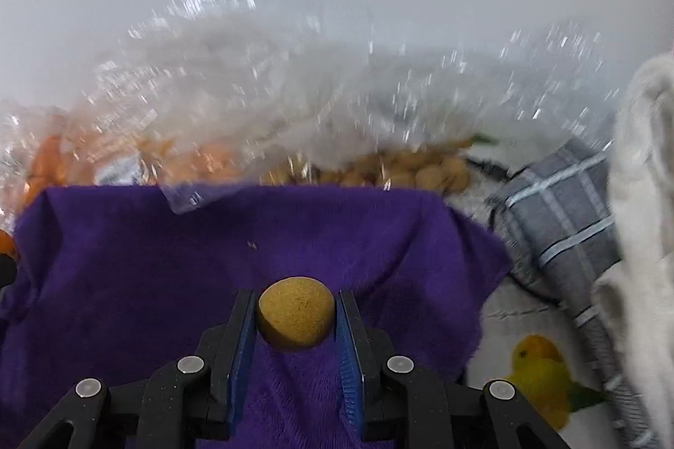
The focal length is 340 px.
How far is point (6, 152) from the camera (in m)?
0.241
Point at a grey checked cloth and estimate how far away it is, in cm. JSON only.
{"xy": [553, 215], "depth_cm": 16.3}
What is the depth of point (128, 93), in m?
0.243
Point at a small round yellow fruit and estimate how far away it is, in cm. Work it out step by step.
Location: (295, 310)
Edge pixels: (257, 314), (334, 314)
Apparent span = 334 - 257 = 77 px
Actual span ≈ 2.5 cm
Depth = focal length · actual span / apparent span = 340 · 2.5 / 77 = 11.0 cm
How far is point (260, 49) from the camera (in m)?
0.220
